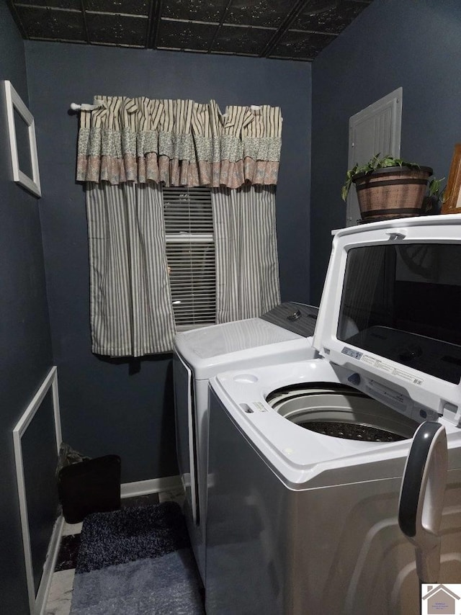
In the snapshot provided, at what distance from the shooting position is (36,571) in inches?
65.1

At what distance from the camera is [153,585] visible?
1.80 metres

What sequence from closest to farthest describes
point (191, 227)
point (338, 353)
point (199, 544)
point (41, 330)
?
point (338, 353), point (199, 544), point (41, 330), point (191, 227)

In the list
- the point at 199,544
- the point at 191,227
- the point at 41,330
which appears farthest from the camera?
the point at 191,227

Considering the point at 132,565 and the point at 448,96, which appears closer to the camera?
the point at 448,96

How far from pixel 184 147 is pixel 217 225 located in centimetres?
45

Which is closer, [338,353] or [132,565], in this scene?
[338,353]

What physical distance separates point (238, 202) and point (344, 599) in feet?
6.42

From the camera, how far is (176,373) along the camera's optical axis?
6.33ft

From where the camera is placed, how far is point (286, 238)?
256 centimetres

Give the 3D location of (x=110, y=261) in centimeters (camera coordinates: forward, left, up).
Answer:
(222, 66, 26)

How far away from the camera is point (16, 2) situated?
1741 mm

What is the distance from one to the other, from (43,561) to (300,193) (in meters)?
2.37

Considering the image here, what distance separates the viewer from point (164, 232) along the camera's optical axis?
2.29m

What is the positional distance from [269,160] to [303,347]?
123 cm

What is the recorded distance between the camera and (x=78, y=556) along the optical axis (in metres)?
1.96

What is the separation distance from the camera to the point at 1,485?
1286 mm

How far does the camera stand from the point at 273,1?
5.87 ft

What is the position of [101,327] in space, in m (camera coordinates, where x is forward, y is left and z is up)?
(2.28, 0.73, -0.11)

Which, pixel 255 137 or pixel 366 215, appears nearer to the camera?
pixel 366 215

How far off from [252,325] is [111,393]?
1.01m

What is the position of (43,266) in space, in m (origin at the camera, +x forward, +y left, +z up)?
(2.20, 1.03, 0.22)

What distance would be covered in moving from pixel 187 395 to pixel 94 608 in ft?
3.25
